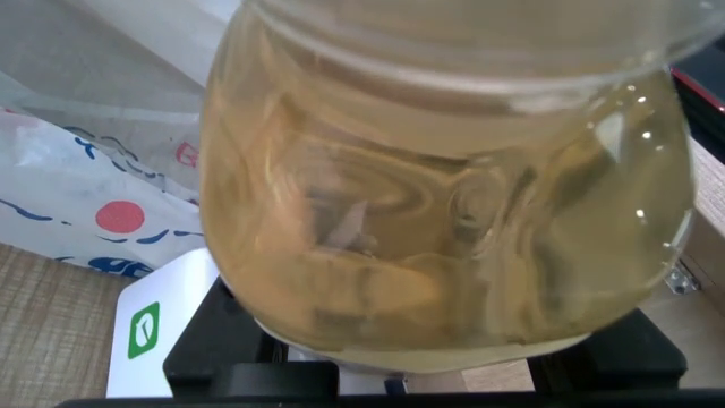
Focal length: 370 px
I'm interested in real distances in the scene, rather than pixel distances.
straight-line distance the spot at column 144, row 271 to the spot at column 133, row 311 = 1.9 centimeters
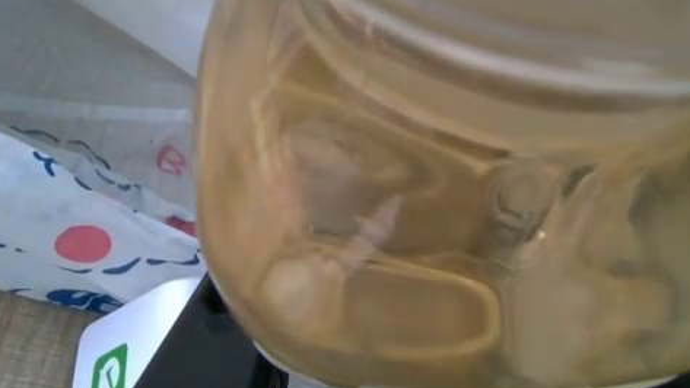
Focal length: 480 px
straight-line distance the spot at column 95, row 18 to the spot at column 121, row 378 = 20.5 centimeters
